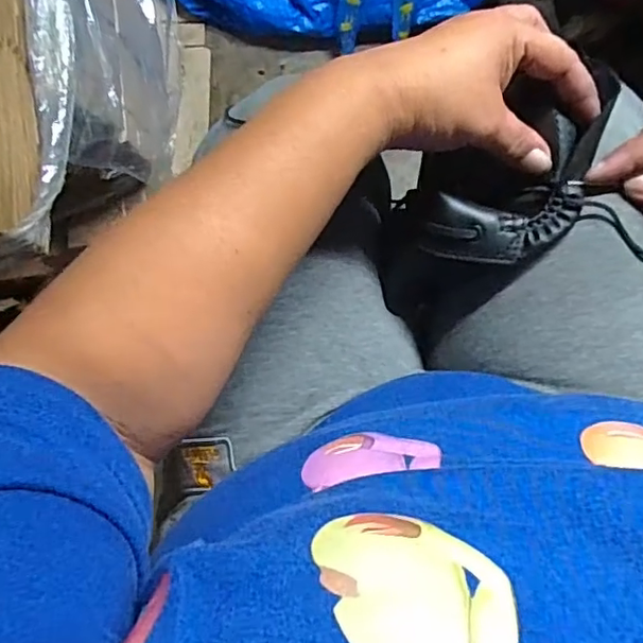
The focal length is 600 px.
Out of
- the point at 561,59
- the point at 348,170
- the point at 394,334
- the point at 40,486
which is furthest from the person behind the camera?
the point at 394,334

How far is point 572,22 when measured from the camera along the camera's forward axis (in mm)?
720

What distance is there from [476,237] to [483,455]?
14.7 centimetres

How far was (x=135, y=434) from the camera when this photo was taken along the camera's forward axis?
0.744 feet

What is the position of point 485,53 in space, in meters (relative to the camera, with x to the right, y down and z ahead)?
(0.077, -0.127, 0.284)

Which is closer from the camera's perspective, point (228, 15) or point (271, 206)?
point (271, 206)

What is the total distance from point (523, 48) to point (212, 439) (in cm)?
26.5

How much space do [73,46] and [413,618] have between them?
1.235 feet

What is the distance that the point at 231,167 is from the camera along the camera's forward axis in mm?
236

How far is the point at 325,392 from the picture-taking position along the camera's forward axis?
0.35m

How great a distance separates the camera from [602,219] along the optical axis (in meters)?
0.33

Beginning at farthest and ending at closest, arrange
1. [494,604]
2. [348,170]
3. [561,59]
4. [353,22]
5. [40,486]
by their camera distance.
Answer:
[353,22], [561,59], [348,170], [40,486], [494,604]

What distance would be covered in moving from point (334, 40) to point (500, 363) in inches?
21.59

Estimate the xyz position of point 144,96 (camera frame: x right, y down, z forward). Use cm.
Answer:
(-16.0, -20.4, 52.5)

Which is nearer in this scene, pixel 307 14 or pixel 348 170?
pixel 348 170

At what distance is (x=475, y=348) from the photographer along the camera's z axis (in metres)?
0.37

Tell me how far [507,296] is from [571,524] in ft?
0.62

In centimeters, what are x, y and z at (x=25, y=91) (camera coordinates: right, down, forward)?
(-18.8, -14.6, 36.3)

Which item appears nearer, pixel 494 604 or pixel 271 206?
pixel 494 604

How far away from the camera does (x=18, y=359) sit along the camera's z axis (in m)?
0.20

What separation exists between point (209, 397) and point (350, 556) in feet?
0.34

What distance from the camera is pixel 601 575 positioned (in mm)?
167

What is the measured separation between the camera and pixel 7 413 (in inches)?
7.43
